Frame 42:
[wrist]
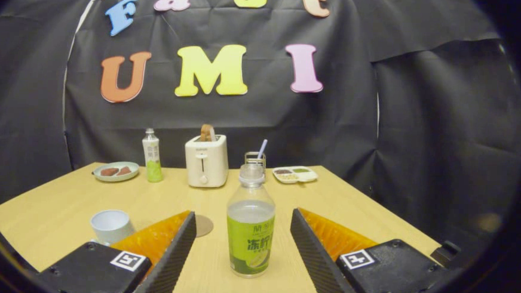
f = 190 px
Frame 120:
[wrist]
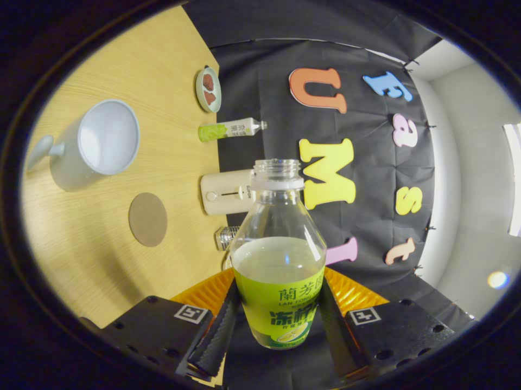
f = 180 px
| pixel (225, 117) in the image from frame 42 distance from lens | 0.862 m |
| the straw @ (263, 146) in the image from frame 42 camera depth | 0.705 m |
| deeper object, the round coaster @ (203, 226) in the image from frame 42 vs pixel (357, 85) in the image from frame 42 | pixel (357, 85) in the image from frame 42 |
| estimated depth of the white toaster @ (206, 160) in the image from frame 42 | 0.587 m |
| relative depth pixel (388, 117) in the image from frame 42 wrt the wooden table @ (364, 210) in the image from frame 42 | 0.435 m |
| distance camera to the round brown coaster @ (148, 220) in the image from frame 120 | 0.300 m |
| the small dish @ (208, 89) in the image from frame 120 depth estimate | 0.529 m |
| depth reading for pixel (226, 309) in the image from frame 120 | 0.080 m |
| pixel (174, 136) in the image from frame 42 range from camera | 0.836 m |
